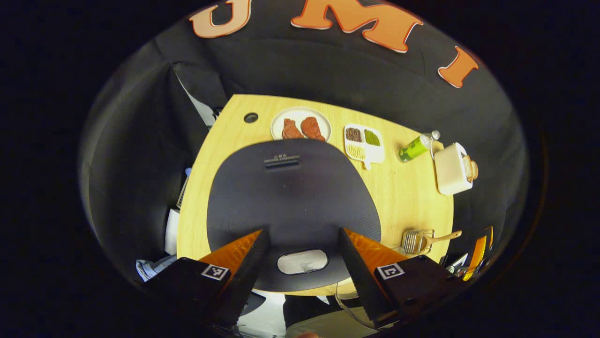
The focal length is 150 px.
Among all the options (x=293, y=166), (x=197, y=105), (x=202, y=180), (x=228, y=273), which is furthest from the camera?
(x=197, y=105)

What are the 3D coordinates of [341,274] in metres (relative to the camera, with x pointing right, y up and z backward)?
(0.055, -0.153, -0.144)

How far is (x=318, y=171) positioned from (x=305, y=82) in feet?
1.499

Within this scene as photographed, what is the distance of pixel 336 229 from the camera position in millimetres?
182

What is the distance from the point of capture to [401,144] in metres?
0.527

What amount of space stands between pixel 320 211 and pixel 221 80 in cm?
82.7

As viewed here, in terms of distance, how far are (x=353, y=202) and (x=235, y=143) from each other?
0.430m

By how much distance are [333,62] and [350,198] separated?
0.474 m

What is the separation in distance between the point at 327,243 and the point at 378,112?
59.6 cm

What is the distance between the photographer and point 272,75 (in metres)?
0.483

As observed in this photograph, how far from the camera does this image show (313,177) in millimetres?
230

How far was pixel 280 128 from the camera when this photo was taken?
1.637 ft

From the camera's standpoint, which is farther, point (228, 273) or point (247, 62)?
point (247, 62)

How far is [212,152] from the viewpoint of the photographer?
0.455m

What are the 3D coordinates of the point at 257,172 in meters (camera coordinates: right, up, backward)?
(-0.066, -0.004, -0.230)

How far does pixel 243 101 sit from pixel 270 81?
5.91 inches

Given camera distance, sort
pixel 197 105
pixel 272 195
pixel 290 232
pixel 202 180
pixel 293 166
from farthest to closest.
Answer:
1. pixel 197 105
2. pixel 202 180
3. pixel 293 166
4. pixel 272 195
5. pixel 290 232

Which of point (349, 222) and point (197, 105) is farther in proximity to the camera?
point (197, 105)

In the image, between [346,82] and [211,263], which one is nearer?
[211,263]

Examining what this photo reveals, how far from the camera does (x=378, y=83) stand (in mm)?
383

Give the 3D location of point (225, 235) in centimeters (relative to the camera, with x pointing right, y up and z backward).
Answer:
(-10.0, -10.0, -16.8)

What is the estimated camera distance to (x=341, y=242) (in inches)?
5.75

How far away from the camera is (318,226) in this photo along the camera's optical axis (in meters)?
0.184
